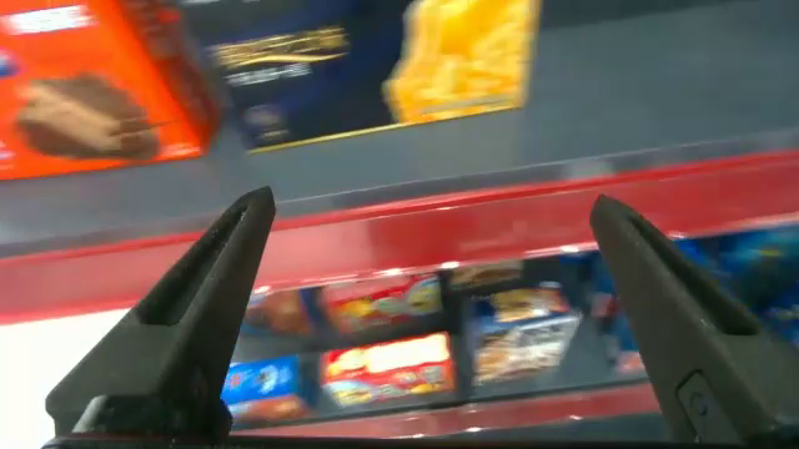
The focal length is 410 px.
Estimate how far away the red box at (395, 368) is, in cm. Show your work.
Actual size ~ 14.6 cm
Edge pixels: (322, 379), (451, 360)
Size in pixels = sqrt((451 - 322)**2 + (379 - 360)**2) = 130 px
Distance from the camera = focal length * actual size / size in pixels = 410 * 14.6 / 130 = 46.0 cm
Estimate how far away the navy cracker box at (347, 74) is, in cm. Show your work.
Actual size ~ 15.1 cm
Edge pixels: (221, 74), (526, 74)
Size in pixels = 526 - 221 = 305 px
Distance from the camera = focal length * actual size / size in pixels = 410 * 15.1 / 305 = 20.3 cm
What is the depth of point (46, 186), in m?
0.232
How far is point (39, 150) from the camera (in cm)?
22.3
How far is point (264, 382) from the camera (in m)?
0.461
